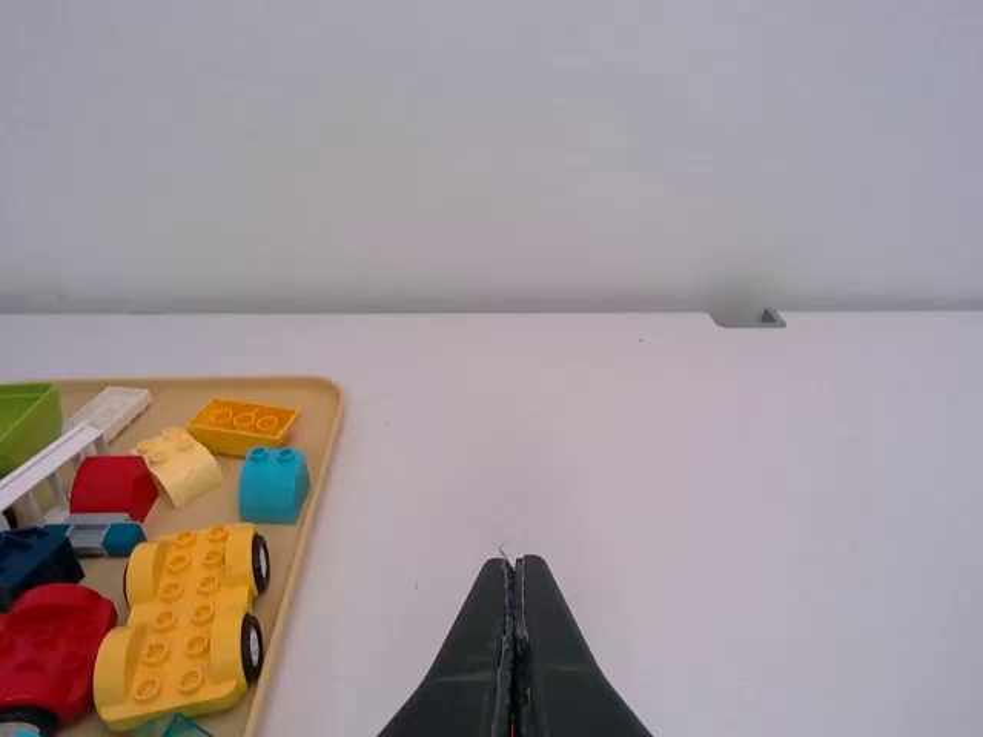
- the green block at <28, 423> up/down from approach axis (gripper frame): down 10.7 cm
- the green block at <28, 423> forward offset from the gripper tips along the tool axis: 23.1 cm
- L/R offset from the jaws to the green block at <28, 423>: left 28.1 cm
